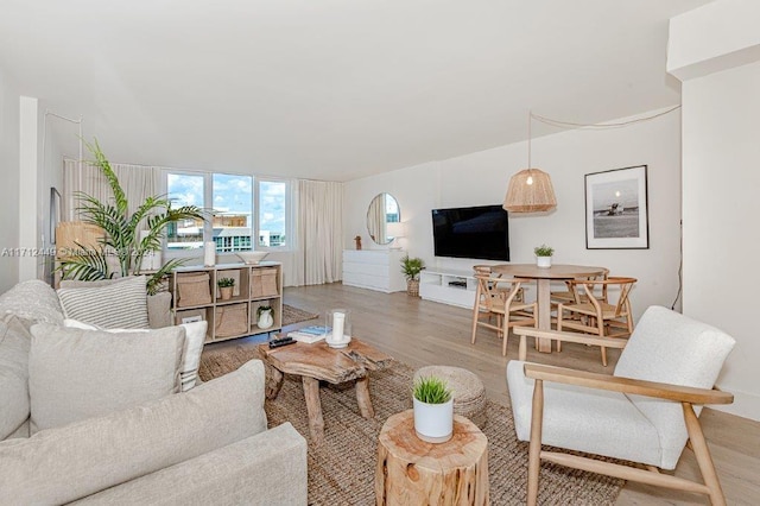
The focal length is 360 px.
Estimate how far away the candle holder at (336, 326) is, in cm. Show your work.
Edges: (338, 308), (338, 348)
Real span ≈ 26.0 cm
Span in the image = 348 - 308 = 40 px
Depth = focal length * real span / span in the image = 360 * 26.0 / 40 = 234.0 cm
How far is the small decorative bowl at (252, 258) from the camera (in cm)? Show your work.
Edges: (236, 255), (269, 254)
Real span ≈ 36.7 cm
Span in the image = sqrt((269 - 236)^2 + (255 - 254)^2) = 33 px
Depth = focal length * real span / span in the image = 360 * 36.7 / 33 = 400.4 cm
